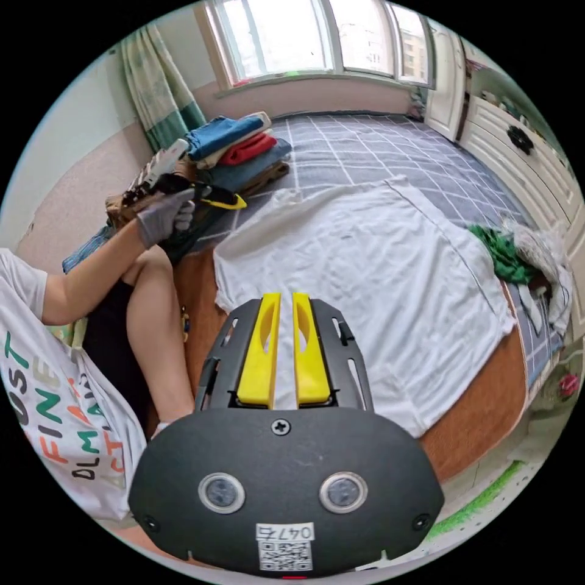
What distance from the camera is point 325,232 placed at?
527 millimetres

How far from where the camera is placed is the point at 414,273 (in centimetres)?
43.8

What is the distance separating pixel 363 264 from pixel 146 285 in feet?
1.982

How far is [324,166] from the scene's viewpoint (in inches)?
27.77

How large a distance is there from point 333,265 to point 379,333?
22.1 cm

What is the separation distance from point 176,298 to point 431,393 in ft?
2.496

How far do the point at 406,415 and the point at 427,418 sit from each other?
0.063m

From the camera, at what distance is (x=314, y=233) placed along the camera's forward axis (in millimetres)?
529

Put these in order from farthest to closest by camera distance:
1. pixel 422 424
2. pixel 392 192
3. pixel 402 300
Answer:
pixel 392 192 > pixel 402 300 > pixel 422 424

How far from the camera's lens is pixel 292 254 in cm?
50.4

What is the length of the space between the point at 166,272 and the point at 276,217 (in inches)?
15.06

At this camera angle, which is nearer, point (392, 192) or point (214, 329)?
point (214, 329)

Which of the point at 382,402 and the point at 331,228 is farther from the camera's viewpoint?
the point at 331,228

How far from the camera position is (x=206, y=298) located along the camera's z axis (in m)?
0.475

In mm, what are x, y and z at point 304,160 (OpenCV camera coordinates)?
(54, -737, 747)

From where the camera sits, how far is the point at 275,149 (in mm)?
573

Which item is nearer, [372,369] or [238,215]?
[372,369]

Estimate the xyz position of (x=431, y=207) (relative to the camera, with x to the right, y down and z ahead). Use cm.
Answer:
(58.8, -38.8, 53.2)

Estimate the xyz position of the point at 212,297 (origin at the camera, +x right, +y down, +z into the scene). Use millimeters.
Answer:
(-239, -2, 472)

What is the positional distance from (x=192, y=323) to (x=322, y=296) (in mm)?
385

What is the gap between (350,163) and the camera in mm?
705

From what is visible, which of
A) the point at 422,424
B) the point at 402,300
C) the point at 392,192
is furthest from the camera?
the point at 392,192

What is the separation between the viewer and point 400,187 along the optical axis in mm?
596
